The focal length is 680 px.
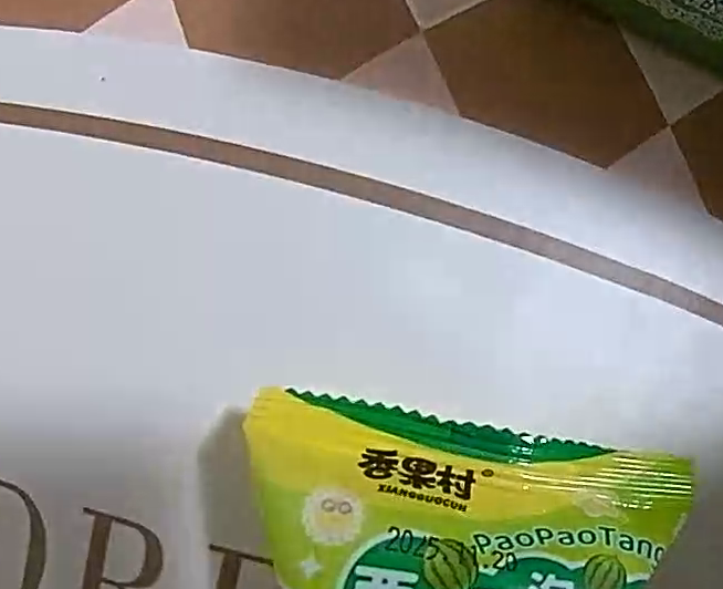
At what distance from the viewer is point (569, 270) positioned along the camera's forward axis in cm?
13.3

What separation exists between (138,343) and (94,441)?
0.065 ft

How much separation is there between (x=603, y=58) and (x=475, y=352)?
77 millimetres

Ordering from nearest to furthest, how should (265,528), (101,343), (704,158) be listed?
(265,528) < (101,343) < (704,158)

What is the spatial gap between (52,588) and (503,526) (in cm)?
8.5

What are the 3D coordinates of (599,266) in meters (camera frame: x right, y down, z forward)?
(0.048, -0.007, 0.134)

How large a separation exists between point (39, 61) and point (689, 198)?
5.77 inches

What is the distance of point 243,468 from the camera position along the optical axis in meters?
0.120

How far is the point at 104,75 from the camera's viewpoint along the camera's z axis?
5.26 inches

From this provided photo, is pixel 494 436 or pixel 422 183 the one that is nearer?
pixel 494 436

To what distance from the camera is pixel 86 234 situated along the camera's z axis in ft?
0.414

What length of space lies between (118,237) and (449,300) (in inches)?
2.56

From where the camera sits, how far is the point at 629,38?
0.147 metres

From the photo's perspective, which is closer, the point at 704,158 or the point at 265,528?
the point at 265,528

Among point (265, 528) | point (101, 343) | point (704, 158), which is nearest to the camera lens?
point (265, 528)

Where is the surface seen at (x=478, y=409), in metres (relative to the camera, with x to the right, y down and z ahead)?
(0.022, 0.021, 0.126)

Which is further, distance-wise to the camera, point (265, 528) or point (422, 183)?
point (422, 183)

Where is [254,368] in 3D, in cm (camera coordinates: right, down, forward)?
(-2.0, 1.3, 12.4)

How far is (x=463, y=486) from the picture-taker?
100 millimetres

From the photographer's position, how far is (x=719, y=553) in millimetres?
124

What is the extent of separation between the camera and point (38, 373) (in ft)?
0.394

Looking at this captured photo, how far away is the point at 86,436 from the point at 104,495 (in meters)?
0.011

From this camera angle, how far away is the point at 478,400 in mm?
126
